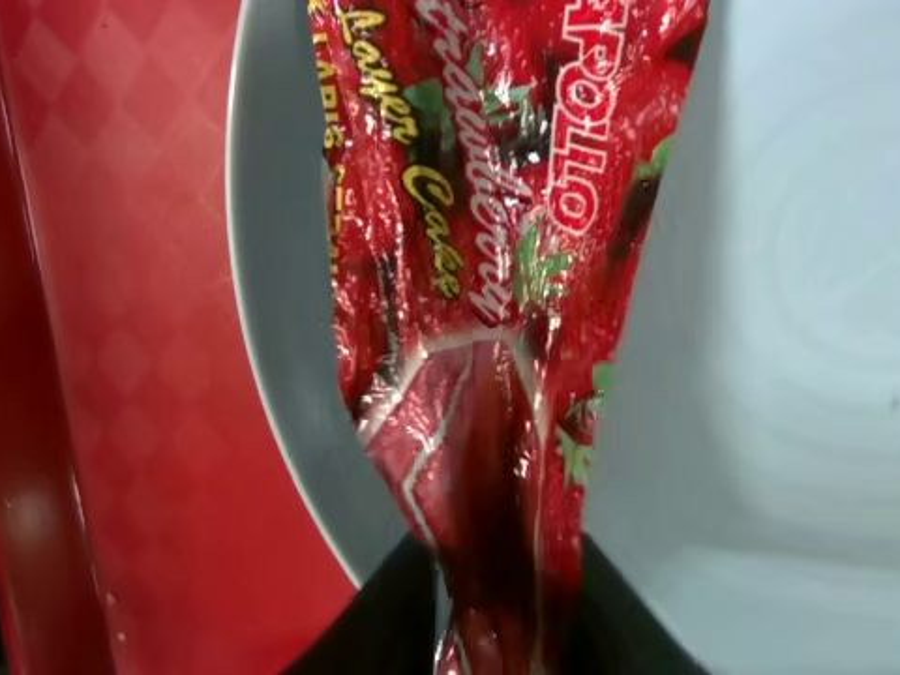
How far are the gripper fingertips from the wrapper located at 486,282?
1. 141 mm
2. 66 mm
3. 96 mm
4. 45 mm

4.

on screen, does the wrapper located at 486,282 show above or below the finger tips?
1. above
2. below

1.

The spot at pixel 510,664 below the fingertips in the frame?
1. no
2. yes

2.

